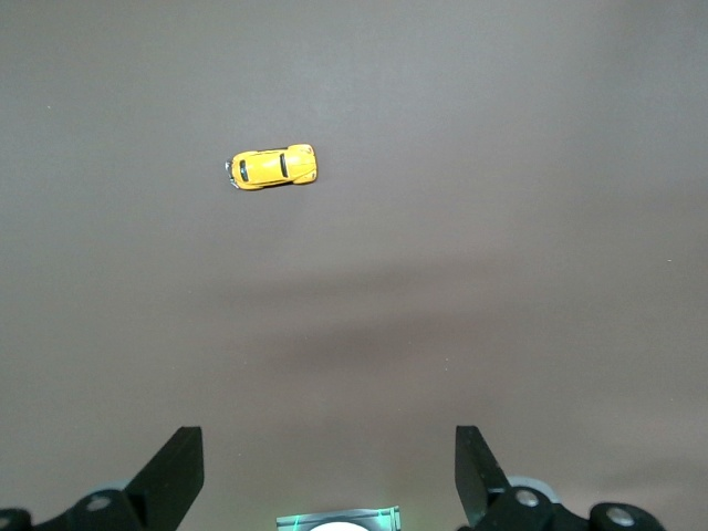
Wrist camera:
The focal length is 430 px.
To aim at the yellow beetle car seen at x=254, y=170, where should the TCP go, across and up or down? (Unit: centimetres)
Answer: left: 11.5 cm and up: 15.1 cm
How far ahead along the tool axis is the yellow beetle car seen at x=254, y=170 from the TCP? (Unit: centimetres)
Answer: 37.3 cm
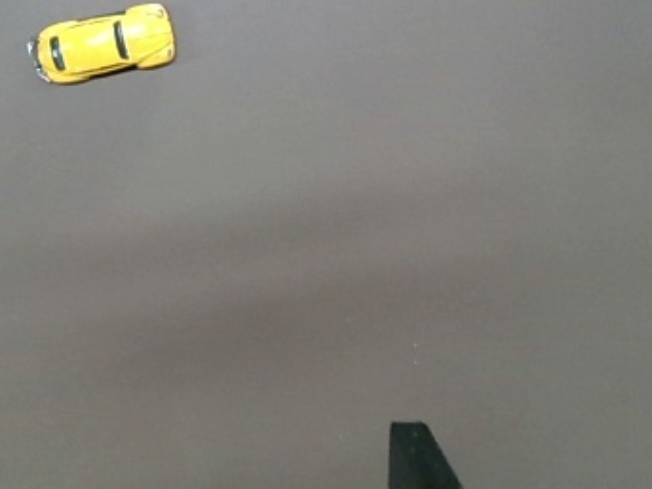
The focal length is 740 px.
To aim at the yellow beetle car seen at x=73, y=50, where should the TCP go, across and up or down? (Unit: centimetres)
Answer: left: 10.1 cm and up: 10.6 cm
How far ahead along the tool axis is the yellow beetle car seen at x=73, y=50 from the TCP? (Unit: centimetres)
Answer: 40.1 cm
